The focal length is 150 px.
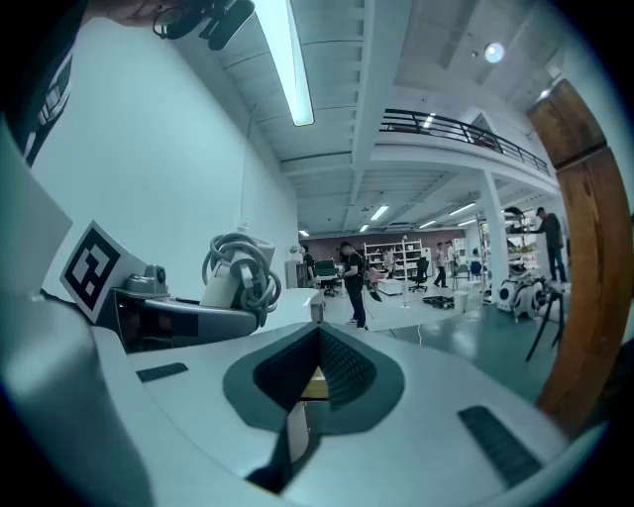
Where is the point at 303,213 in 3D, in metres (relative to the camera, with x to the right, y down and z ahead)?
(-0.400, -1.045, 3.920)

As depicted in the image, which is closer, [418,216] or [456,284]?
[456,284]

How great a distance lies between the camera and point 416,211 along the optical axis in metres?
4.171

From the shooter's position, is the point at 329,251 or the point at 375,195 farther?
the point at 329,251

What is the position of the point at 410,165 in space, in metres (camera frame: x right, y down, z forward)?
(1.414, -1.333, 1.905)

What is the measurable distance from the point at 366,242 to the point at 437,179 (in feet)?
9.062

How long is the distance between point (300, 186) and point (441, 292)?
470.8 cm

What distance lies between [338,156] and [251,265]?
2.375m

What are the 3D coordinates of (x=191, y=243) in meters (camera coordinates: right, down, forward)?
(-0.660, -0.049, 0.643)

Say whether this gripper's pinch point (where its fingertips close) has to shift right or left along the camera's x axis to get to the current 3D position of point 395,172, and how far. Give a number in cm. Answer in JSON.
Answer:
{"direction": "right", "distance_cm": 147.7}

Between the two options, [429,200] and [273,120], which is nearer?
[273,120]

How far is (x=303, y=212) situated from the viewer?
387.5 cm

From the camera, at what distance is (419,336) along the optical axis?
1489 mm

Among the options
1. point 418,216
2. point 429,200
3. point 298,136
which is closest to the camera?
point 298,136

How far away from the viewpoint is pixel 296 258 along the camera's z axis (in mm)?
2290

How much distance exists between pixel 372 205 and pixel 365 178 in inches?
49.76

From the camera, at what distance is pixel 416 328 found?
170.8 cm

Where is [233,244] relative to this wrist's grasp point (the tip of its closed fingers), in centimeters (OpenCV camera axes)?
(-8.5, -6.2, 4.3)

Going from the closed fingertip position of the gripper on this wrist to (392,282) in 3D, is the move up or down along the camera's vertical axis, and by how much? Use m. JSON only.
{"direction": "down", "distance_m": 0.866}

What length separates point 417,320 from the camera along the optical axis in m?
2.264

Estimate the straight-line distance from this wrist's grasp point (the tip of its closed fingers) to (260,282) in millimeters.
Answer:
75

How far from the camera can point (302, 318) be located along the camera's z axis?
62.7 cm

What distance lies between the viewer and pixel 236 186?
1048 mm

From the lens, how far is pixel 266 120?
4.236 feet

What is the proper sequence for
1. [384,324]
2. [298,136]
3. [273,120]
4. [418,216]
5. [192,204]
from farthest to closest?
[418,216], [384,324], [298,136], [273,120], [192,204]

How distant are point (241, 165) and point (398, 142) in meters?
2.108

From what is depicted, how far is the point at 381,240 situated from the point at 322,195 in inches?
103.56
